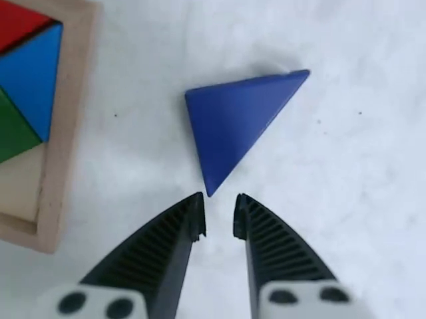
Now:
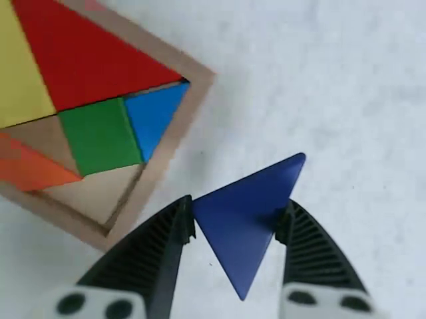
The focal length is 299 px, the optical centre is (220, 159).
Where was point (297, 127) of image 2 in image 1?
[229, 58]
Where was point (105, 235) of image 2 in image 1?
[33, 233]
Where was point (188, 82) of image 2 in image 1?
[60, 24]
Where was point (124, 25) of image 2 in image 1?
out of view
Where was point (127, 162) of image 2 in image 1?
[25, 146]
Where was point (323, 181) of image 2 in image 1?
[278, 125]
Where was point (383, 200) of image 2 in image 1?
[360, 135]
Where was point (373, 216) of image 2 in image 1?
[351, 157]
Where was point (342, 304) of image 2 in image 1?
on the gripper
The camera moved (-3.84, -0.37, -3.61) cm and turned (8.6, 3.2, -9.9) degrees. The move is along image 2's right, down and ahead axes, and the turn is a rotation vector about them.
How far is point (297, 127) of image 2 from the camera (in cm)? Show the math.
In image 1: (229, 58)
Lens distortion: small
Without the rotation = (229, 58) rotated by (-8.6, -3.2, 9.9) degrees = (225, 107)
Disparity in x = 225 − 297 = -72 px
Pixels from centre = 225 − 220 = 5 px
Depth = (focal length × move right − pixels from centre × move ahead) ÷ disparity = (299 × (-3.84) − 5 × (-3.61)) ÷ (-72) = (-1148.16 − (-18.05)) ÷ (-72) = -1130.11 ÷ (-72) = 15.7 cm
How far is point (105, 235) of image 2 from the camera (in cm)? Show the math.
In image 1: (33, 233)
Lens distortion: small
Without the rotation = (33, 233) rotated by (-8.6, -3.2, 9.9) degrees = (-15, 248)
Disparity in x = -15 − 105 = -120 px
Pixels from centre = -15 − 220 = -235 px
Depth = (focal length × move right − pixels from centre × move ahead) ÷ disparity = (299 × (-3.84) − (-235) × (-3.61)) ÷ (-120) = (-1148.16 − 848.35) ÷ (-120) = -1996.51 ÷ (-120) = 16.6 cm
